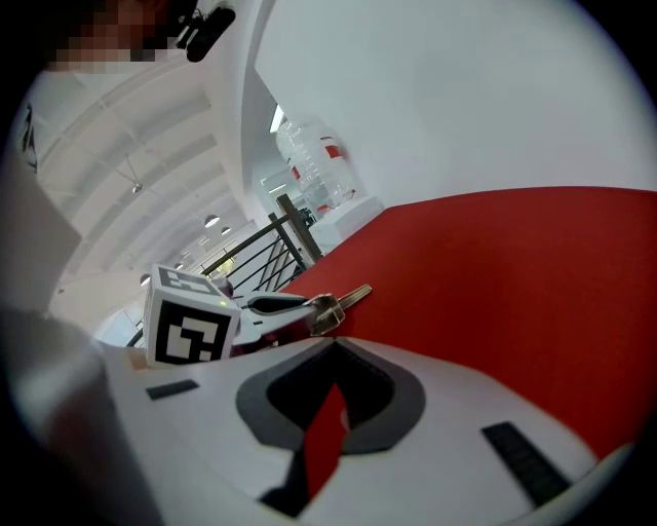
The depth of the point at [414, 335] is 16.0 centimetres.
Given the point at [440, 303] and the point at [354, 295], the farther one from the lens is the point at [354, 295].
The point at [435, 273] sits 22.0 centimetres from the camera.
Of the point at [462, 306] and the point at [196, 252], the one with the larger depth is the point at [196, 252].
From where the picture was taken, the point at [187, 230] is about 408.8 centimetres away.
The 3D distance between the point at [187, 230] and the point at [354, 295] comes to 631.5 centimetres.
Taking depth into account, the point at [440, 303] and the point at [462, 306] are 2.8 centimetres apart.
